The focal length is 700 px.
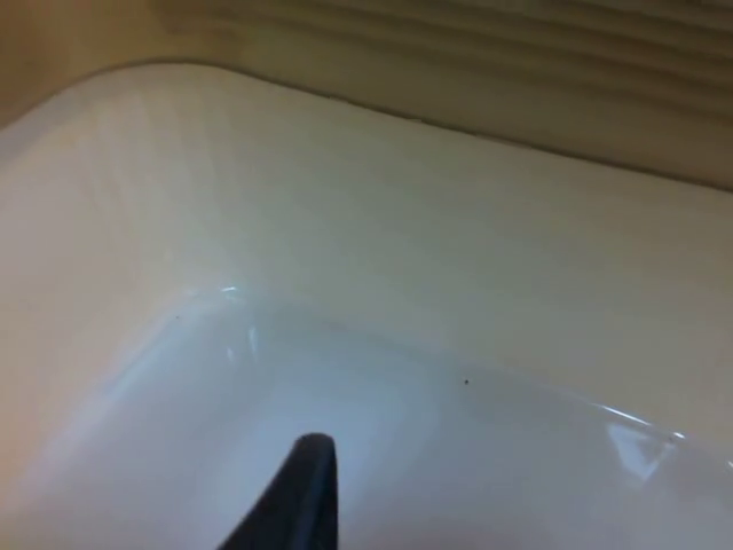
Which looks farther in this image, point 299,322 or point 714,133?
point 299,322

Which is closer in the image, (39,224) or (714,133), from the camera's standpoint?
(714,133)

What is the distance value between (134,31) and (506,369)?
0.23 meters

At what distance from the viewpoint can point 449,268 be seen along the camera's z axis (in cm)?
32.5

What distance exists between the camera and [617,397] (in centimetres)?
33.3

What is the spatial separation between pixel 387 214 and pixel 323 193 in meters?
0.03

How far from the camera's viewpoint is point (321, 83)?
279 mm

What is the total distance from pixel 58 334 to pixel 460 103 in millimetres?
204

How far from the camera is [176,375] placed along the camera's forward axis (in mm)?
349

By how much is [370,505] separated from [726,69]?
0.692ft

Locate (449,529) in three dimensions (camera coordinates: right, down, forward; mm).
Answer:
(35, 99, 294)

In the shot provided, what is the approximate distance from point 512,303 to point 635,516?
0.10 m

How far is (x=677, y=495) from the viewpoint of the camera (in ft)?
1.01

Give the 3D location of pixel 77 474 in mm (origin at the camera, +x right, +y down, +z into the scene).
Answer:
(-127, 79, 311)

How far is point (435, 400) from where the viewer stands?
341 mm

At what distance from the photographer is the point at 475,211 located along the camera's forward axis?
29.5cm

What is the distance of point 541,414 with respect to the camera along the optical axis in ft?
1.10

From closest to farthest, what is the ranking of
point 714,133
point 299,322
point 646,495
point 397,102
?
point 714,133
point 397,102
point 646,495
point 299,322

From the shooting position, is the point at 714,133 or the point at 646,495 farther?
the point at 646,495

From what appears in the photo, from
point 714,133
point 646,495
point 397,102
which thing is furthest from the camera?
point 646,495

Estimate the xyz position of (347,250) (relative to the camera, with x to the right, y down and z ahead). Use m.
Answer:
(-0.009, -0.022, 0.346)

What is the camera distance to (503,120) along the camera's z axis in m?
0.26

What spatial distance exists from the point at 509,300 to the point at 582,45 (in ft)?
0.42
